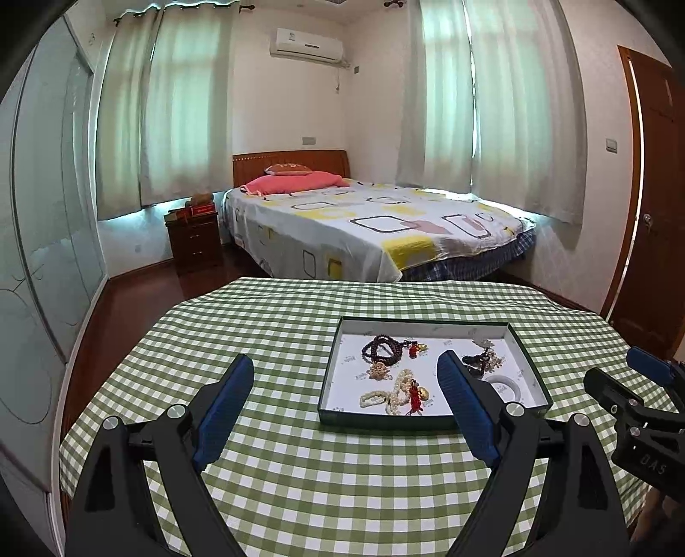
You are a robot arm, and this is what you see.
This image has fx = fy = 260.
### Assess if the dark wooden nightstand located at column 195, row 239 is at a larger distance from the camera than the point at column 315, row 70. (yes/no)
No

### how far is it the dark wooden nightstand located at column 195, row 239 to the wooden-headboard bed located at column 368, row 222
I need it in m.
1.636 meters

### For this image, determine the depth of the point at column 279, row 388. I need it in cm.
36.5 centimeters

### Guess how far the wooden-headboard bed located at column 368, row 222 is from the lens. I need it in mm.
985 millimeters

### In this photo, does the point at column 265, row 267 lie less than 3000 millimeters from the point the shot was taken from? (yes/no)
Yes

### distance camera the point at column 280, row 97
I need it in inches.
86.2 inches

